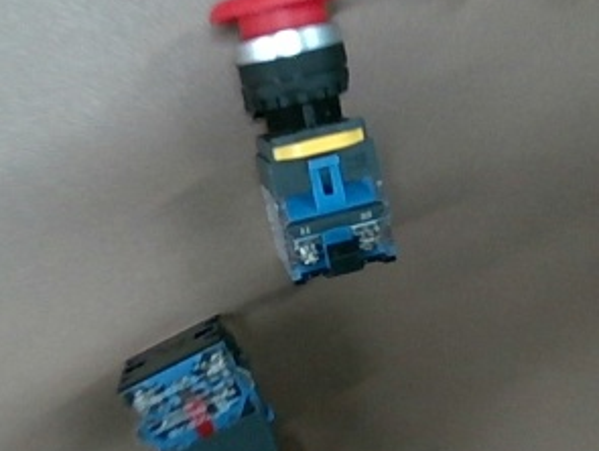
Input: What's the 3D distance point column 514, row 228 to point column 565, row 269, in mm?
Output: approx. 23 mm
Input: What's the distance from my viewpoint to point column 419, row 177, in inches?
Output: approx. 9.7 in
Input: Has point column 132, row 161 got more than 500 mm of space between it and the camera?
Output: no
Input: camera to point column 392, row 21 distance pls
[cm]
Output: approx. 23.7 cm
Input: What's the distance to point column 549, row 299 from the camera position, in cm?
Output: approx. 26.1 cm
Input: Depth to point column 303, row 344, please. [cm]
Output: approx. 24.9 cm
